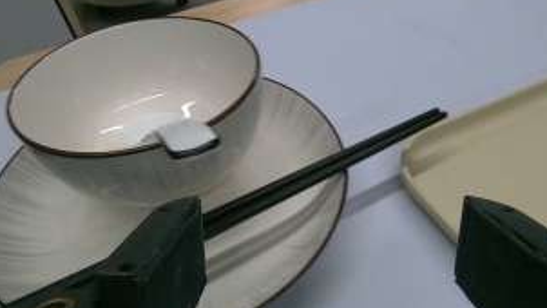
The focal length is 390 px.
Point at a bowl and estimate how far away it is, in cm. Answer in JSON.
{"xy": [133, 104], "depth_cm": 22.7}
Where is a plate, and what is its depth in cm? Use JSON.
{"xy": [51, 231], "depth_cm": 20.8}
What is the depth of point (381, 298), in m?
0.186
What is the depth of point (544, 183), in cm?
22.2
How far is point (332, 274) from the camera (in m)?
0.195
